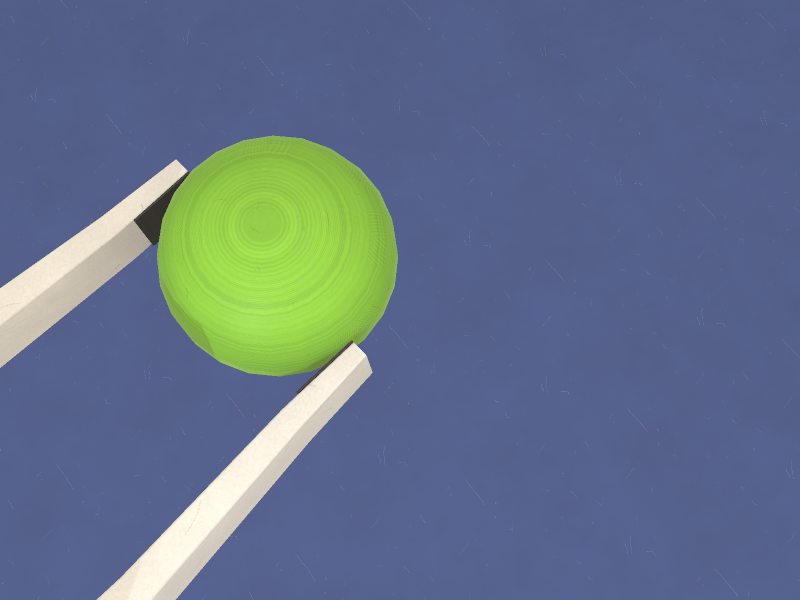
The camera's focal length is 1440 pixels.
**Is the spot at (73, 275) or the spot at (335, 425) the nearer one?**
The spot at (73, 275) is nearer the lens.

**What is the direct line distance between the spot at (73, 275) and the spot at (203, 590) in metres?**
~0.86m

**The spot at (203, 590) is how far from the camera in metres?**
I'd estimate 1.21m.

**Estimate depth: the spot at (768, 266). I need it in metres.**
Estimated at 1.33m.

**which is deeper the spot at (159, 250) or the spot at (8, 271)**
Farther: the spot at (8, 271)

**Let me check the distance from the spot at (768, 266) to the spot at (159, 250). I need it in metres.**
Roughly 1.04m.

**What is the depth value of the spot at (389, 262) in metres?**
0.38m.

